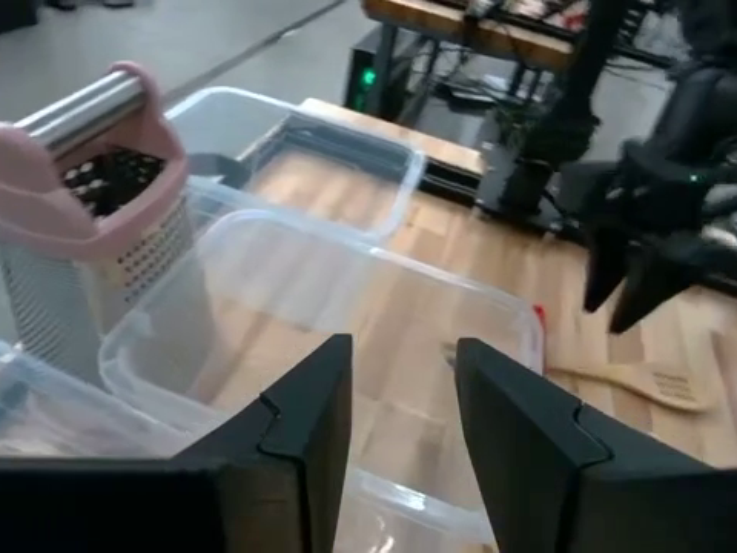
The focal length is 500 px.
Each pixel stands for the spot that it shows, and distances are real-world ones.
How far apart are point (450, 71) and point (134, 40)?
1.94 m

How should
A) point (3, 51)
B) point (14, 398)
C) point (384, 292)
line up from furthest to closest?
point (3, 51)
point (384, 292)
point (14, 398)

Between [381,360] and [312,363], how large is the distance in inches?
16.82

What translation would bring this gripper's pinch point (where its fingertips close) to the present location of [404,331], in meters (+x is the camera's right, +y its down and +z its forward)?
(0.031, 0.040, 0.437)

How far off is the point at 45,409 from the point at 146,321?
0.506ft

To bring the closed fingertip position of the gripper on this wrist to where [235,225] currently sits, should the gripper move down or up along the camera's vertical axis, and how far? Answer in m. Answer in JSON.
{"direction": "up", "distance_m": 0.061}

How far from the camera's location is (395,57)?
1.96 metres

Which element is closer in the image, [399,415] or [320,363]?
[320,363]

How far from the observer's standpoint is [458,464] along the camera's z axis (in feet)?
1.45

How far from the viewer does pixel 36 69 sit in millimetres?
2586

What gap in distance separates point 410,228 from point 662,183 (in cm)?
36.1

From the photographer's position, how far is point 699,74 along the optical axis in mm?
349

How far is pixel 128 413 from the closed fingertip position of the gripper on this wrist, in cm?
21.5

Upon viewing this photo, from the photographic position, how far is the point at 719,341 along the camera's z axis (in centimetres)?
63.1

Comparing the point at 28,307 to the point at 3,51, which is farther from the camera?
the point at 3,51

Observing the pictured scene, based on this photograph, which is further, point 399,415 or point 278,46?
point 278,46

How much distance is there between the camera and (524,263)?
26.62 inches

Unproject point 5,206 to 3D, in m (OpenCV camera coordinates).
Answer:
(-0.192, -0.037, 0.257)

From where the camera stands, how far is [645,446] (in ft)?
0.20

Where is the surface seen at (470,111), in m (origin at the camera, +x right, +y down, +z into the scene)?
(0.565, -0.917, 2.775)

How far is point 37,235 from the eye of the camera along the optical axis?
0.859 ft

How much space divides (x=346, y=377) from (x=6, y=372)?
0.915ft

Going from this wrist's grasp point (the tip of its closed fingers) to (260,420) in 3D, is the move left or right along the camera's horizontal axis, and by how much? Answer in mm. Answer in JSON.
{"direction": "left", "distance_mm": 23}

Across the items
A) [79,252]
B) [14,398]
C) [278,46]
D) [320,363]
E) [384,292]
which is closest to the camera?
[320,363]

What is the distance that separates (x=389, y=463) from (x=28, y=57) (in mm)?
3222

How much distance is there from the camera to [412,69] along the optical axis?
89.61 inches

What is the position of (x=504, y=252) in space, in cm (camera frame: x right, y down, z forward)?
(18.6, -3.3, 68.6)
